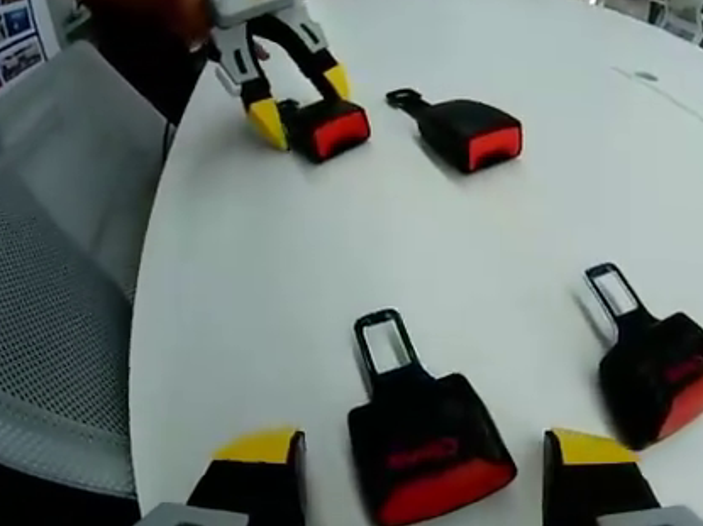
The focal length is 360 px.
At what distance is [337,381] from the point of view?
0.15m

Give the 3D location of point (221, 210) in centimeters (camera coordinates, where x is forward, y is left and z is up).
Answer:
(25.5, 9.8, 3.9)

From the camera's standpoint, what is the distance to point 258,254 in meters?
0.21

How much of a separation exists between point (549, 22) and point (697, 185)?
0.55 meters

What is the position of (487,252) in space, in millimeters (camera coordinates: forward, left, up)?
(177, -70, 6)

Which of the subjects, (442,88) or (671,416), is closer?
(671,416)

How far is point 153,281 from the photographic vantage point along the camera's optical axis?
0.22 meters

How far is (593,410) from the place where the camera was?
11.2 cm

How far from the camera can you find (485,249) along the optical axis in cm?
17.8

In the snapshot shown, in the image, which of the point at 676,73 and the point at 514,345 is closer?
the point at 514,345

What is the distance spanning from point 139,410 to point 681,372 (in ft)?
0.82

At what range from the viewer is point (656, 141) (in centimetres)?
21.6

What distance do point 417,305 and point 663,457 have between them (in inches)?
5.30

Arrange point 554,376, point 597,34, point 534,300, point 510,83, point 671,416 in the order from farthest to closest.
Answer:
point 597,34, point 510,83, point 534,300, point 554,376, point 671,416

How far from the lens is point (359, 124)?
25.8 cm

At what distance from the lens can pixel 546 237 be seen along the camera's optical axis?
0.17m

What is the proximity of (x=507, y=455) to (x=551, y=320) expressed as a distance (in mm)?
75

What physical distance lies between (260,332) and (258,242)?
6.6cm

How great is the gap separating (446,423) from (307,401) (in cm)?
6.6

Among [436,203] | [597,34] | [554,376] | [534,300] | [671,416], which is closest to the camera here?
[671,416]

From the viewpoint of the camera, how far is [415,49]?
42.9 cm

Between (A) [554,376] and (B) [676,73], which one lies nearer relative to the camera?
(A) [554,376]

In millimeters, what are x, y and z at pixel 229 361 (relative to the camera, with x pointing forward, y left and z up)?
(168, 62, -48)
